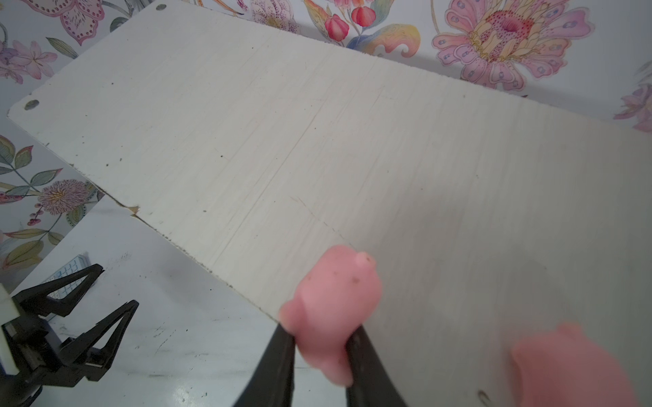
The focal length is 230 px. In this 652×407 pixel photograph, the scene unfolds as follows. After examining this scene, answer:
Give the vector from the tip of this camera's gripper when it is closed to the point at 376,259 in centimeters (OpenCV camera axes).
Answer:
(3.1, -1.8, 2.8)

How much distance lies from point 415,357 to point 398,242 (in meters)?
0.050

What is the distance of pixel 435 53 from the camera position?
1.100 ft

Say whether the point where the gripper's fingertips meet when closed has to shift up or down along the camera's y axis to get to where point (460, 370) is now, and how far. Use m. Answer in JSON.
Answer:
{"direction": "down", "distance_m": 0.021}

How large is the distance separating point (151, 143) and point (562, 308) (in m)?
0.265

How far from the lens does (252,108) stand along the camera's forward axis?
182 millimetres

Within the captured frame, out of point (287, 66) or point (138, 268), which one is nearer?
point (287, 66)

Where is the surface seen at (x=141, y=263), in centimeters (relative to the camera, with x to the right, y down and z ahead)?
(-39.1, 14.2, 50.4)

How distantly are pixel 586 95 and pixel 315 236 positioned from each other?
0.392 m

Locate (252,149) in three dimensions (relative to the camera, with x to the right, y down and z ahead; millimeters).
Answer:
(-48, -30, 164)

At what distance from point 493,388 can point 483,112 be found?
15.0 cm

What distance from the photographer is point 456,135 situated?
15.3 centimetres

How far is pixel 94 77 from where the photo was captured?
21.8 centimetres

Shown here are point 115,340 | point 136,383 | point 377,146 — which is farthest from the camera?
point 136,383

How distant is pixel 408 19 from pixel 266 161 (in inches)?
12.15

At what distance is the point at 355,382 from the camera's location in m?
0.067

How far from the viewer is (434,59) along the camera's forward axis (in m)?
0.342

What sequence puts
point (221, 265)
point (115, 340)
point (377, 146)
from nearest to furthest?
point (221, 265) → point (377, 146) → point (115, 340)

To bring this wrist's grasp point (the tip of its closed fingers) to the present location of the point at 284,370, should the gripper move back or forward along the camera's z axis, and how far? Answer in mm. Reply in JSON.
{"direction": "back", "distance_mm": 26}

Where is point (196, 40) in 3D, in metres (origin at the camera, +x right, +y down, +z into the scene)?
(-0.122, -0.145, 0.229)

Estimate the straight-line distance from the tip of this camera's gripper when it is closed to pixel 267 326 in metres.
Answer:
0.392

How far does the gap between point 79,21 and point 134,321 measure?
58.4 cm

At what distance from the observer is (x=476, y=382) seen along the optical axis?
97 mm

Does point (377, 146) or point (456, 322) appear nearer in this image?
point (456, 322)

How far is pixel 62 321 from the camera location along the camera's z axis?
46.7 centimetres

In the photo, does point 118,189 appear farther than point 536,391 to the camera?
Yes

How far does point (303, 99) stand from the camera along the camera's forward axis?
18.1 cm
